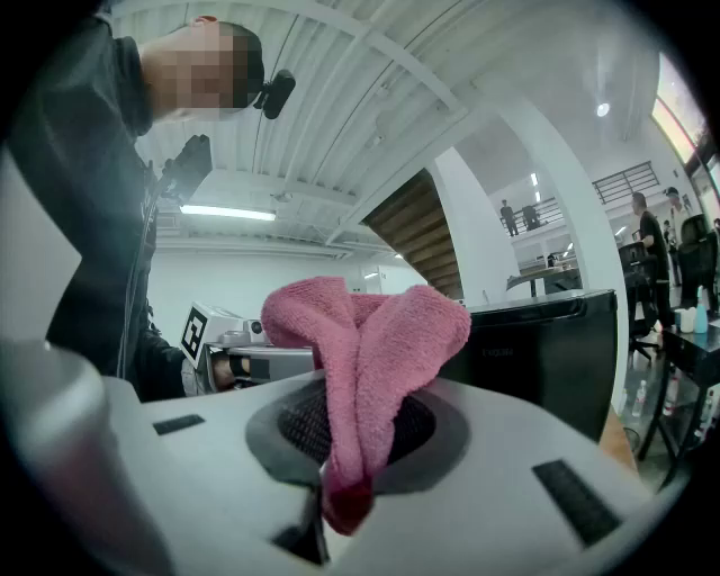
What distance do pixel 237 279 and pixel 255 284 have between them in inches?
14.02

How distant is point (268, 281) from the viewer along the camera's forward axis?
316.1 centimetres

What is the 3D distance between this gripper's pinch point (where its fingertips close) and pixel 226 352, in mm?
164

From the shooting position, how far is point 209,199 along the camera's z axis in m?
1.83

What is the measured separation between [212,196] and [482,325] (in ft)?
9.89

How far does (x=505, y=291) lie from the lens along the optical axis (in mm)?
1313

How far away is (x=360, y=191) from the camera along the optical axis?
2384mm

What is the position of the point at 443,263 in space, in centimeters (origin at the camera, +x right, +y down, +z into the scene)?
(165.9, -39.5, 300.6)

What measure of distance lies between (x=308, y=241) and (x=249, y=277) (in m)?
1.45

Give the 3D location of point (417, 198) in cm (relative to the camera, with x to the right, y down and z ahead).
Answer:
(90.6, -126.8, 226.7)

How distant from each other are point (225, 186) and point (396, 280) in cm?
426.3

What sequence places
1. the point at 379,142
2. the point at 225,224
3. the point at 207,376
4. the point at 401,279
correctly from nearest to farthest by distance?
the point at 207,376, the point at 379,142, the point at 225,224, the point at 401,279

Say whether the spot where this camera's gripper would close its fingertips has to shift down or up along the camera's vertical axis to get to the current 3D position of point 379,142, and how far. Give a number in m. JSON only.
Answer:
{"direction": "up", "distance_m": 1.581}

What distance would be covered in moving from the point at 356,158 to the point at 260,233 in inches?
93.25

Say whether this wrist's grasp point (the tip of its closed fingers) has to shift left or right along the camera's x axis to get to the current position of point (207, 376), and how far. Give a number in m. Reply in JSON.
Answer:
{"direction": "left", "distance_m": 0.172}

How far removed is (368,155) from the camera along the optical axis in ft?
5.68

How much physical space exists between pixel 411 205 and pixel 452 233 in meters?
1.19

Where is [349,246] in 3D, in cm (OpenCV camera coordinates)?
(-15.6, -82.7, 367.0)

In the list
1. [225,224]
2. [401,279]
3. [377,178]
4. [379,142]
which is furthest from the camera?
[401,279]

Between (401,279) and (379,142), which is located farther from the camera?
(401,279)

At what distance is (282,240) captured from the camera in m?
3.29

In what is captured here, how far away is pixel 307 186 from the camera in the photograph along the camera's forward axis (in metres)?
2.07

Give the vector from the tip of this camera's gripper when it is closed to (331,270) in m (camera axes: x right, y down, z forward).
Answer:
(-0.587, -0.386, 3.877)

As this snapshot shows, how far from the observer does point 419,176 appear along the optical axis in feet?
6.27

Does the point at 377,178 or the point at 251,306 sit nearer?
the point at 377,178

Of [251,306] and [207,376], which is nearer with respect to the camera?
[207,376]

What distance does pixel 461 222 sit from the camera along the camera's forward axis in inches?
56.43
